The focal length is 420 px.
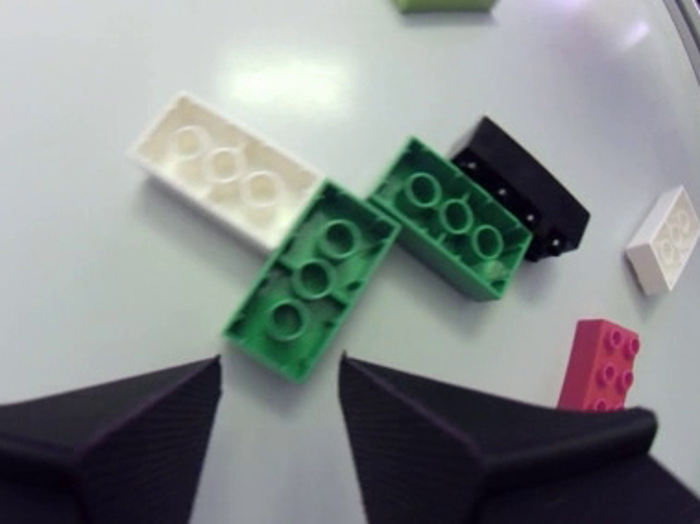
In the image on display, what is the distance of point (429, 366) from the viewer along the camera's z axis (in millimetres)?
163

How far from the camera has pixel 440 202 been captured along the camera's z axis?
0.158 meters

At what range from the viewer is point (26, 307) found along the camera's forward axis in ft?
0.428

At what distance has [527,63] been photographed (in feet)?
0.668

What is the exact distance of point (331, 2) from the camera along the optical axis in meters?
0.182

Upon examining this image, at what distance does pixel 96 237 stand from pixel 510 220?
0.529 feet

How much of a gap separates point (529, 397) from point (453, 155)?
0.110 meters

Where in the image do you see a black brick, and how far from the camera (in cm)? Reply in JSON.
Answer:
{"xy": [523, 189], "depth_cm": 15.1}

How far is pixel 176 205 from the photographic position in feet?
0.495

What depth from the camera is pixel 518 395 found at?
0.559 ft

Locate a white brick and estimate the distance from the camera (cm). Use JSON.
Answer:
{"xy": [226, 165], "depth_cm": 13.8}

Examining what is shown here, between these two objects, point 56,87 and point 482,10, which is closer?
point 56,87

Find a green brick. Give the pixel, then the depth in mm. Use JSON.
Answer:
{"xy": [311, 283], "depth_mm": 139}

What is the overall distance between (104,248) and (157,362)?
4.9 centimetres

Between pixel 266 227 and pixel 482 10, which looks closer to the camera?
pixel 266 227

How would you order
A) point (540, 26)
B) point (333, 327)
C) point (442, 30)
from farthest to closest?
point (540, 26) > point (442, 30) > point (333, 327)

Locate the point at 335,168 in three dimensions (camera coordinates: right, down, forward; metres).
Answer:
(-0.005, -0.038, 0.167)

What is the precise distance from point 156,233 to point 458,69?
16.2 cm

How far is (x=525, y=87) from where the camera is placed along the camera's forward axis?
200 millimetres

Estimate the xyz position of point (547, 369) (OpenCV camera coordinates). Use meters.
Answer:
(0.093, 0.049, 0.176)
